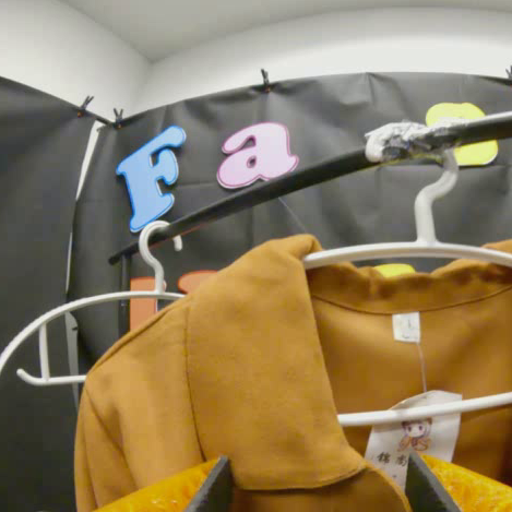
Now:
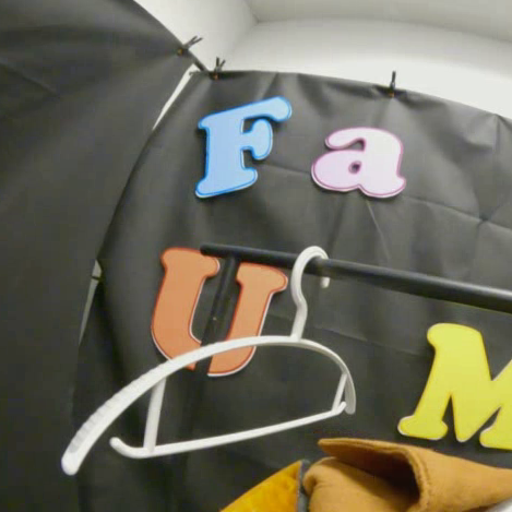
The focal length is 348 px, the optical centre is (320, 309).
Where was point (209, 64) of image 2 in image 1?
[110, 117]
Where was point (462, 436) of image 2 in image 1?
hidden
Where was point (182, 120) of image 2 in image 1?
[102, 172]
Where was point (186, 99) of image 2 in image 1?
[100, 153]
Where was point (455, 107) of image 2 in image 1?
[327, 80]
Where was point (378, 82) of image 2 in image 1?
[253, 83]
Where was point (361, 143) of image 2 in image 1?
[252, 140]
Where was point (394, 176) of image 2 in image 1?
[286, 156]
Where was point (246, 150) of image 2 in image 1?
[159, 179]
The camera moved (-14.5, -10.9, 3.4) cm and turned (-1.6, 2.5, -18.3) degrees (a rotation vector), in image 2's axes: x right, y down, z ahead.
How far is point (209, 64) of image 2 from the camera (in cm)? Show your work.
Match in image 1: (110, 117)
Lens distortion: too large to triangulate
Estimated depth ≈ 83.4 cm
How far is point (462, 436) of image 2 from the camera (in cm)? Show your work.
Match in image 1: hidden, so can't triangulate
Estimated depth ≈ 64.9 cm
